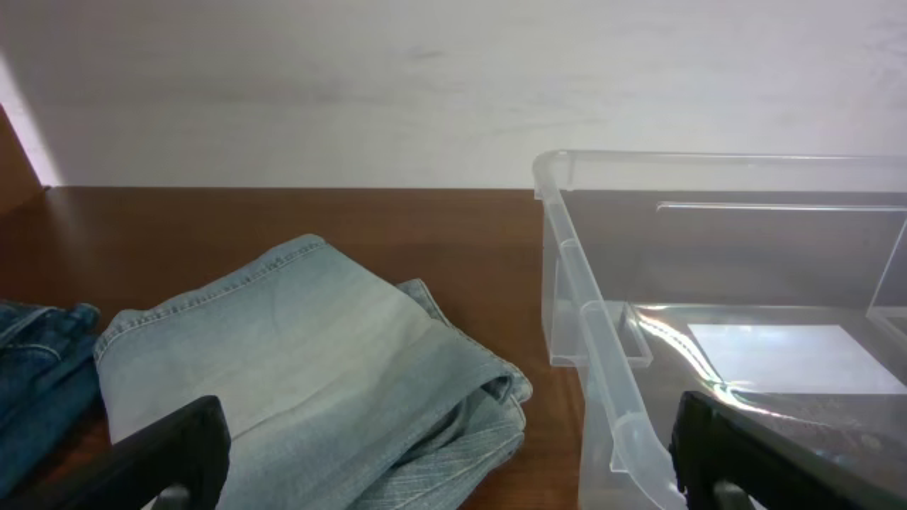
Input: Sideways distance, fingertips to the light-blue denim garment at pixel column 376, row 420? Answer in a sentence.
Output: I need to move sideways to line up with the light-blue denim garment at pixel column 376, row 420, and the move is 4.2 cm left.
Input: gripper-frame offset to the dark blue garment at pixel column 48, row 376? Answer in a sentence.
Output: The TCP reaches the dark blue garment at pixel column 48, row 376 after a tool-frame translation of 24.9 cm left, 11.7 cm down and 14.7 cm forward.
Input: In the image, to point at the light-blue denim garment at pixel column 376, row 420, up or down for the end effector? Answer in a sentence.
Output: Judging by the wrist camera, the tool tip reaches alignment with the light-blue denim garment at pixel column 376, row 420 by moving down.
